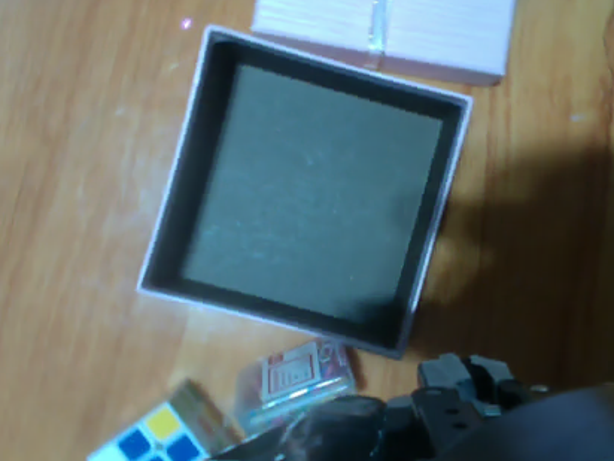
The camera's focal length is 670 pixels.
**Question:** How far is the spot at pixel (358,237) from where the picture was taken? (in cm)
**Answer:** 43 centimeters.

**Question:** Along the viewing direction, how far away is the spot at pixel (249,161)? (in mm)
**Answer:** 424 millimeters.

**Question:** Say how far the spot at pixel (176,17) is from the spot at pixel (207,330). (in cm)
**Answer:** 20 centimeters.

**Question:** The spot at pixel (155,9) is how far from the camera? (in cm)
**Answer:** 43 centimeters.

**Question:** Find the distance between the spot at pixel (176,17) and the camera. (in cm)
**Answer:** 43 centimeters.

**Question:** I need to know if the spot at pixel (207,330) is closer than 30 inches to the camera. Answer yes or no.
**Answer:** Yes.

